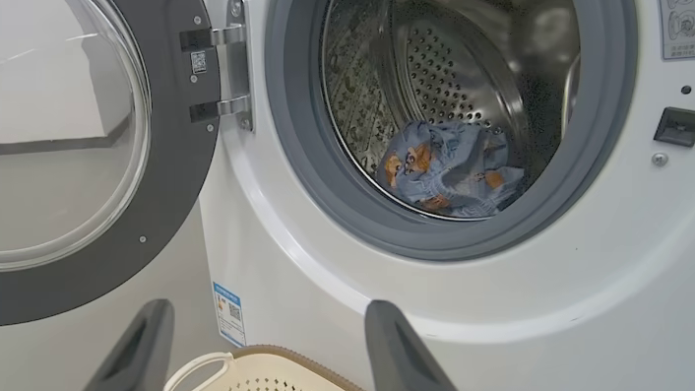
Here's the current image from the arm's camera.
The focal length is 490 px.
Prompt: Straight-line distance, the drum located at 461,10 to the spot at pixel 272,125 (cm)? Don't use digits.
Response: thirty-five centimetres

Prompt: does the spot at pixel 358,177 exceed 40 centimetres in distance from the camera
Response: yes

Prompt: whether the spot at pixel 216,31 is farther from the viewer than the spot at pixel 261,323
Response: no

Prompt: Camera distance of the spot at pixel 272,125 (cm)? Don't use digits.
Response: fifty-three centimetres

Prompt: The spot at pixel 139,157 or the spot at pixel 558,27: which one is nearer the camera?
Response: the spot at pixel 139,157

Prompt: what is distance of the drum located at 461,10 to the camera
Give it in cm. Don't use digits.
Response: seventy-three centimetres

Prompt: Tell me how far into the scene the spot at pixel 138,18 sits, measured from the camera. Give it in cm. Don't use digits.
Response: forty-two centimetres

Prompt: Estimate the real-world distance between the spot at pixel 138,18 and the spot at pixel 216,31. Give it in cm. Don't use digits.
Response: eight centimetres

